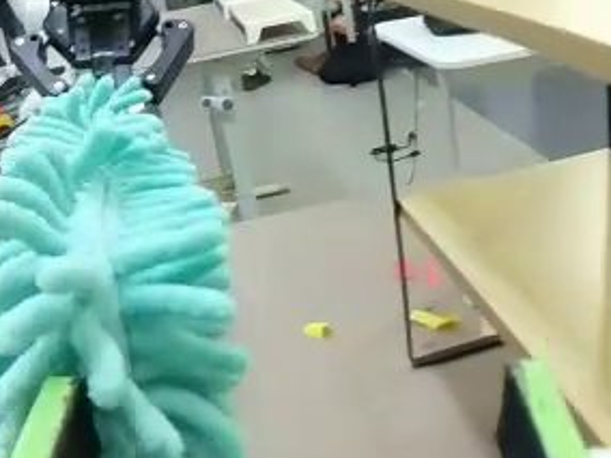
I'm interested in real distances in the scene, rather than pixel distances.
- Euclidean distance the point at (x=569, y=168) to the point at (x=431, y=454): 24 cm
- Euclidean distance the point at (x=569, y=388) to the point at (x=461, y=302): 39 cm
- Euclidean distance the point at (x=381, y=293) to the point at (x=530, y=353): 41 cm
- estimated depth of the point at (x=569, y=388): 36 cm
